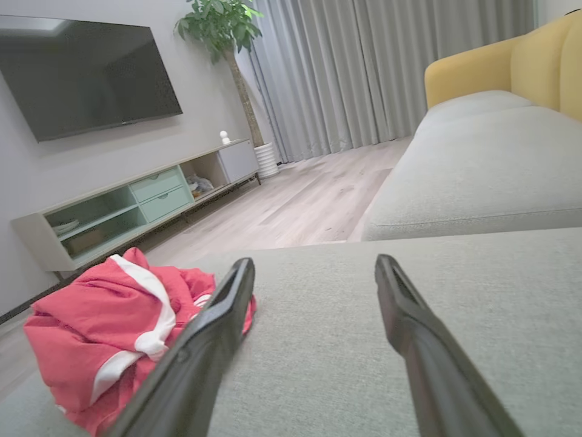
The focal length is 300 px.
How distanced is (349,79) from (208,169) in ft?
6.309

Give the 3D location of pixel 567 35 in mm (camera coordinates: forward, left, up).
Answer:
(1075, -1049, 700)

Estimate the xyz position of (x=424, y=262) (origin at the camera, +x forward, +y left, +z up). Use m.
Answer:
(0.339, -0.157, -0.052)

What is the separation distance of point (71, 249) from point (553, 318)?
230.1 centimetres

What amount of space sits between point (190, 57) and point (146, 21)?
462 mm

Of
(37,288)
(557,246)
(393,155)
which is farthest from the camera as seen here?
(393,155)

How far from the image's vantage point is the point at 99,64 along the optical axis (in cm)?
226.0

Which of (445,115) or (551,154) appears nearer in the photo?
(551,154)

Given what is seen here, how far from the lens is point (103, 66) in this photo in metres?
2.287

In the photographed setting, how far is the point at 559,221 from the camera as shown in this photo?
0.445 m

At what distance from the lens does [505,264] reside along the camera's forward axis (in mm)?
286

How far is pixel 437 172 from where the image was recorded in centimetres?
69.0

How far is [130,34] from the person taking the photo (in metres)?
2.494

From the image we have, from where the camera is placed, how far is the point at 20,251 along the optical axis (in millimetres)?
1819

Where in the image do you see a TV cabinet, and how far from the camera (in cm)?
[134, 207], 213.7 cm

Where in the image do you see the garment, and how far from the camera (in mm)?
(103,328), 311 mm

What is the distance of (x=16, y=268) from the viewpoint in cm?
179.1

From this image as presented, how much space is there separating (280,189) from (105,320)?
2541mm

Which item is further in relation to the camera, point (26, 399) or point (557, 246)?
point (26, 399)
